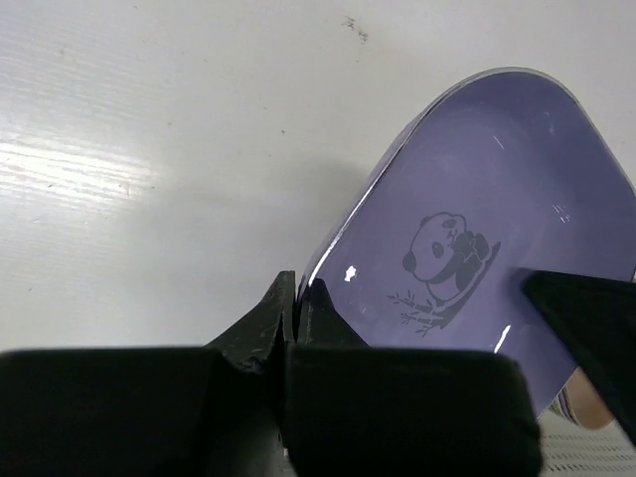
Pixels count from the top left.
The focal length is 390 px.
Prompt: How far into the scene is point (130, 312), counting from the camera? Reply in plain English.
Response: It's roughly 286 mm from the lens.

Prompt: How far into the scene is point (216, 118), counting from the camera? Reply in plain English.
Response: It's roughly 298 mm from the lens.

Prompt: How far into the scene is point (43, 84), counting from the camera? Reply in plain English.
Response: It's roughly 252 mm from the lens.

Prompt: How far into the scene is point (535, 352), counting from the camera? Reply in plain English.
Response: It's roughly 201 mm from the lens.

Prompt: How far into the scene is point (156, 240), counting from the camera? Reply in plain English.
Response: It's roughly 289 mm from the lens.

